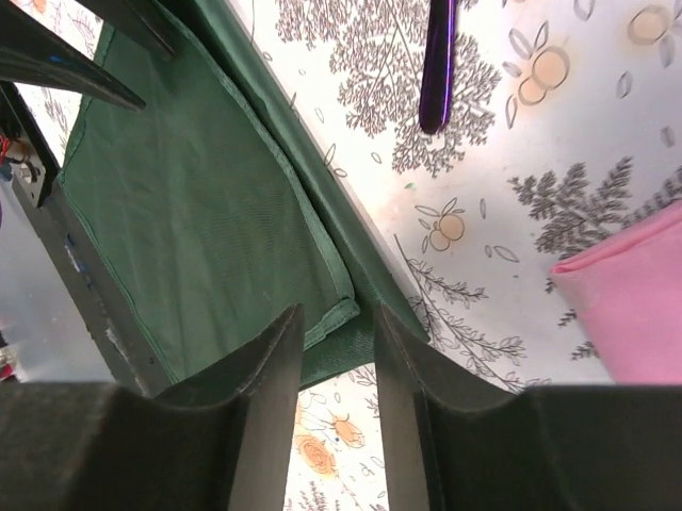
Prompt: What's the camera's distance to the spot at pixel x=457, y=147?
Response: roughly 14.8 cm

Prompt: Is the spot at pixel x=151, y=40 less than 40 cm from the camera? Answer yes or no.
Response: yes

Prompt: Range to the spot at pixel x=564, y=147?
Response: roughly 12.8 cm

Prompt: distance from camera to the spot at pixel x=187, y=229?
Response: roughly 26.1 cm

